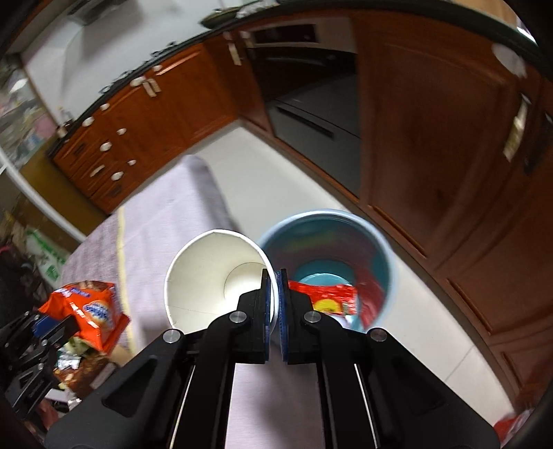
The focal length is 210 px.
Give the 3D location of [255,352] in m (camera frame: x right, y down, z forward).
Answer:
(-0.006, 0.046, 0.065)

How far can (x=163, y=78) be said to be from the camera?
944 millimetres

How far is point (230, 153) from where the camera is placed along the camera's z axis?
1.337m

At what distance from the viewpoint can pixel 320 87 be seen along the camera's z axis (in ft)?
1.654

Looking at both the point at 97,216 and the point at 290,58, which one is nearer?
the point at 290,58

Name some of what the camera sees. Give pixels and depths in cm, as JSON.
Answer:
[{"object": "white paper cup", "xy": [214, 273], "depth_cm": 14.3}, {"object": "bin", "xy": [380, 242], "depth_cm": 29.7}]

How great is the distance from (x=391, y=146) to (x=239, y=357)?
521mm

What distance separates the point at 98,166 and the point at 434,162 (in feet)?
5.545

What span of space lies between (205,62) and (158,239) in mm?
1240

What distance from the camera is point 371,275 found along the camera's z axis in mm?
368

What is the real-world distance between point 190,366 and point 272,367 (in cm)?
17.9

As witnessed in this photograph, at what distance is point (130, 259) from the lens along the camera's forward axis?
0.349 meters

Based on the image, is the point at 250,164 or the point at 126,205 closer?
the point at 126,205

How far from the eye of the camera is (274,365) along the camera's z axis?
8.13 inches

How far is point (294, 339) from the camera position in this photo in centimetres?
7.1

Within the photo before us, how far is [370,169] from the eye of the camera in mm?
555

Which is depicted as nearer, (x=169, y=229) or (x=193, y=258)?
(x=193, y=258)

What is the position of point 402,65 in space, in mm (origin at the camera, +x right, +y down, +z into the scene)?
(233, -283, 249)
